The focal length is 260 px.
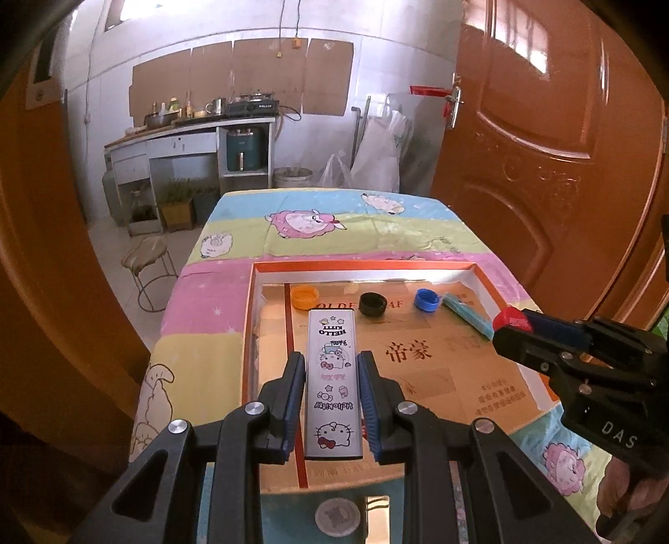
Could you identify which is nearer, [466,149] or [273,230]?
[273,230]

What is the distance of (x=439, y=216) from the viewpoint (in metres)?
0.523

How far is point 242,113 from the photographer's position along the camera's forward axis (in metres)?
1.132

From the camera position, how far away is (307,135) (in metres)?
1.670

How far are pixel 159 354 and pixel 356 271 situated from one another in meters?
0.237

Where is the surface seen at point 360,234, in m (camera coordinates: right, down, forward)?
(0.046, -0.093, 0.407)

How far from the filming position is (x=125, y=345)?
0.170 metres

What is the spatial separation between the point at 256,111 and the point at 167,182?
0.869m

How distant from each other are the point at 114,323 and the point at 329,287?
0.759 feet

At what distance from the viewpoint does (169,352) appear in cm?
20.8

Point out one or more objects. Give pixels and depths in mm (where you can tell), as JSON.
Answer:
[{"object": "grey cap", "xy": [338, 517]}, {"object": "white Hello Kitty box", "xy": [333, 381], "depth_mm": 112}]

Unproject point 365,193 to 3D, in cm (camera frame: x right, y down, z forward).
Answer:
(7.7, -22.6, 55.7)

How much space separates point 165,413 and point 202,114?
202.3 centimetres

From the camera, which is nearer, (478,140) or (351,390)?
(351,390)

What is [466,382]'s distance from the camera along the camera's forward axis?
0.710 ft

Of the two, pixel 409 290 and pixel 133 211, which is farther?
pixel 133 211

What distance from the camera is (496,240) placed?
682mm

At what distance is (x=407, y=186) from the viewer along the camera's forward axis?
1.491m
